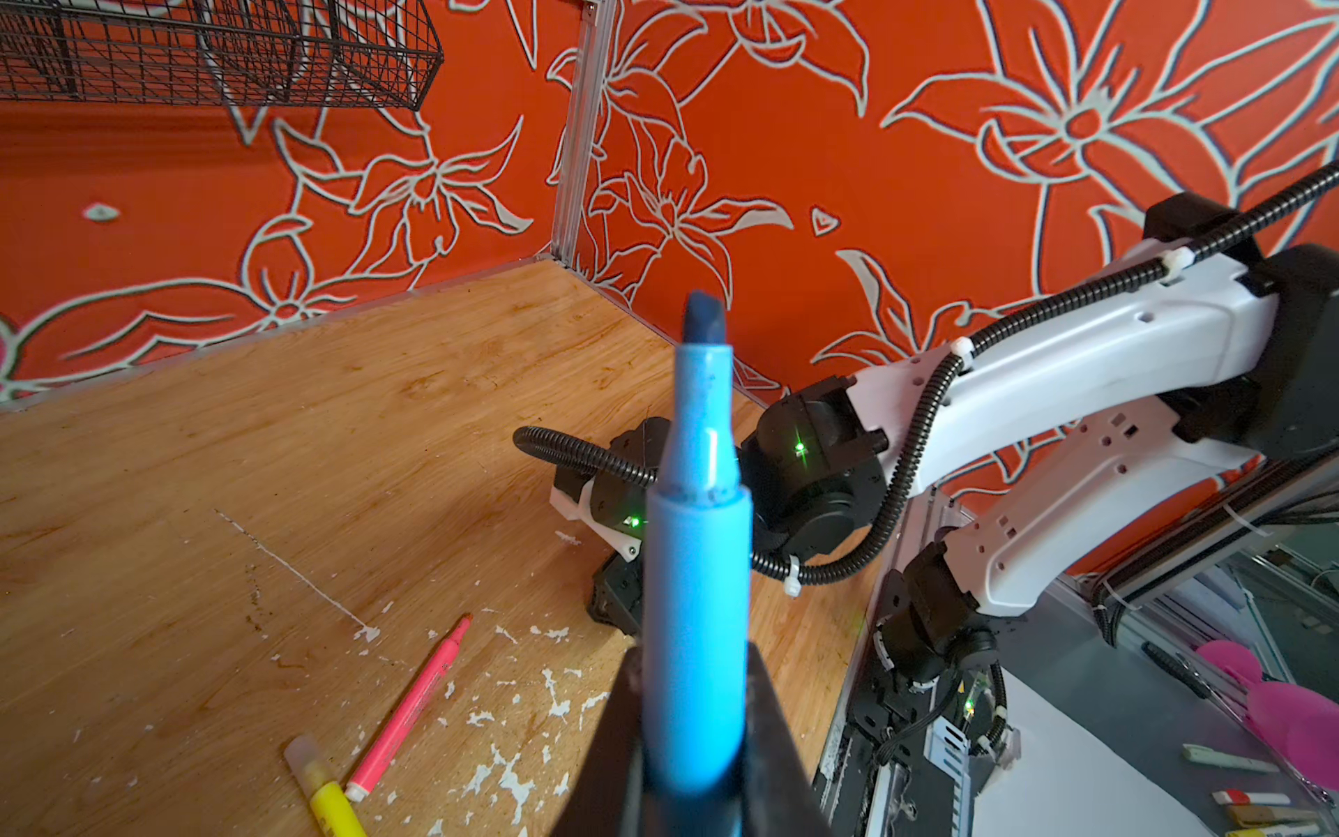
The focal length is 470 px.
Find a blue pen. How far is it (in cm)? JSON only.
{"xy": [676, 716], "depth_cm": 6.5}
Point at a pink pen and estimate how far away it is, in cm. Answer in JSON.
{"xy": [411, 707], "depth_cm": 33.6}
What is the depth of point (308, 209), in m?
0.543
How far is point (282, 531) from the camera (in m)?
0.401
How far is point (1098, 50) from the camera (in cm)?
46.9
